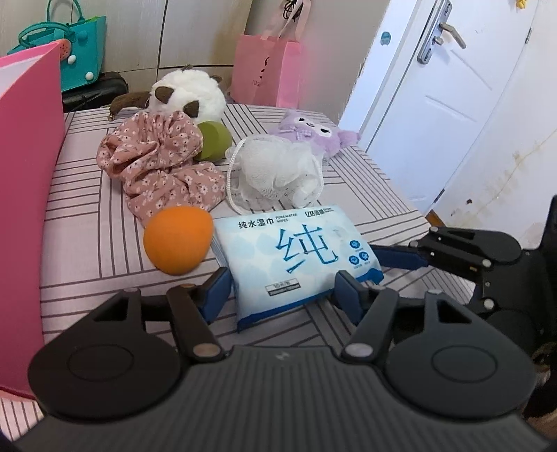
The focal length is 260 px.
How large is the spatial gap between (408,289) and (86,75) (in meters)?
0.885

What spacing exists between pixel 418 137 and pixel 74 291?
0.974 meters

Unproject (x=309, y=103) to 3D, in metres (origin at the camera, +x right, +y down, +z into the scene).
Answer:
(0.081, -0.320, 0.694)

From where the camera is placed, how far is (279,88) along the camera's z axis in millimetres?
667

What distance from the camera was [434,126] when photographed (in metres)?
0.790

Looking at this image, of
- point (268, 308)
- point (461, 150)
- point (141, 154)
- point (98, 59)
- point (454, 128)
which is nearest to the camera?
point (268, 308)

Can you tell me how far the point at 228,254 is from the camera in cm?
16.4

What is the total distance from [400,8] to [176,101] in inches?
22.02

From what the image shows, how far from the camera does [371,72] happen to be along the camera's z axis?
0.534 m

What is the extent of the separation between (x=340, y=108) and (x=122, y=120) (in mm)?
513

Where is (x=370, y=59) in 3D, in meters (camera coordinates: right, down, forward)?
(0.209, -0.363, 0.504)

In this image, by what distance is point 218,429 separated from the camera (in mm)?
34

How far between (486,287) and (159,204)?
0.230 meters

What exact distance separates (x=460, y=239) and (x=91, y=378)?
0.758 feet

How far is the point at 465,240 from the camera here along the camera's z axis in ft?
0.553

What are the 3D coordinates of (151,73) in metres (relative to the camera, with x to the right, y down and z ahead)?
(-0.500, -0.546, 0.806)

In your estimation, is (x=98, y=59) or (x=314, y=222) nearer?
(x=314, y=222)

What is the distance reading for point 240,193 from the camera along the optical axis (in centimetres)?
20.5

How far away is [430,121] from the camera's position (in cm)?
76.1

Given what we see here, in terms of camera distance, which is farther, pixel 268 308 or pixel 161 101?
pixel 161 101

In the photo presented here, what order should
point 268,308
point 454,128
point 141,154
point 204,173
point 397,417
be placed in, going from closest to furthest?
1. point 397,417
2. point 268,308
3. point 141,154
4. point 204,173
5. point 454,128

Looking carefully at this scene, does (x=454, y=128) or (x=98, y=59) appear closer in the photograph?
(x=98, y=59)

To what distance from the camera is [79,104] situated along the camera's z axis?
0.535 meters
